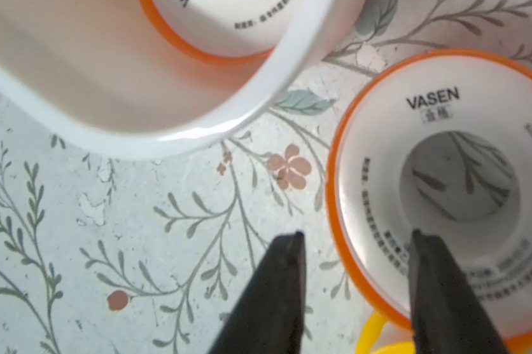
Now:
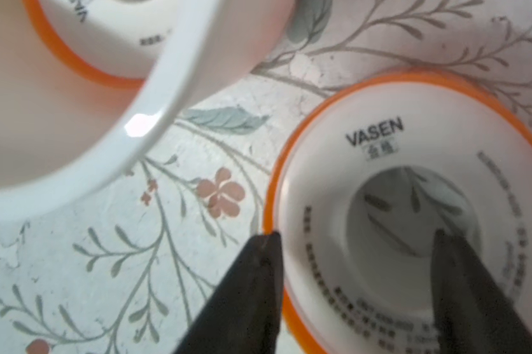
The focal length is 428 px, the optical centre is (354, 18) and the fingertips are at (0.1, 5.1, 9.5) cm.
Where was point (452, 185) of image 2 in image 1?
[503, 169]
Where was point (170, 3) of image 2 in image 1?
out of view
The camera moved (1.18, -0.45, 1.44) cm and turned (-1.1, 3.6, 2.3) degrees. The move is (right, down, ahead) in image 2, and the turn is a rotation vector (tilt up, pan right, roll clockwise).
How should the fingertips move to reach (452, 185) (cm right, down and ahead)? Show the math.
Match in image 1: (503, 169)
Lens distortion: small
Corrected for the turn = (503, 169) rotated by (1.1, -3.6, -2.3) degrees = (478, 152)
Disparity in y = 152 - 185 = -33 px
Pixels from centre = 152 - 18 = 134 px
Depth = (focal length · move down - pixels from centre · move ahead) / disparity = (428 · (-0.45) - 134 · 1.44) / (-33) = (-192.6 - 192.96) / (-33) = -385.56 / (-33) = 11.7 cm
Right of the camera ≈ 2.7 cm
Down from the camera ≈ 4.3 cm
Offset = (right, down, depth) - fingertips = (2.7, 4.3, 11.7) - (0.1, 5.1, 9.5) = (2.6, -0.8, 2.2) cm
Between the fingers? no
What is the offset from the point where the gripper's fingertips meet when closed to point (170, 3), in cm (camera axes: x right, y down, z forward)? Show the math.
Match in image 1: out of view, so can't triangulate
Estimated depth ≈ 10.8 cm
Right of the camera = (x - centre x) · depth / focal length = (170 - 354) · 10.8 / 428 = -4.6 cm
Down from the camera = (y - centre y) · depth / focal length = (3 - 18) · 10.8 / 428 = -0.4 cm
Offset = (right, down, depth) - fingertips = (-4.6, -0.4, 10.8) - (0.1, 5.1, 9.5) = (-4.7, -5.5, 1.3) cm
Between the fingers? no
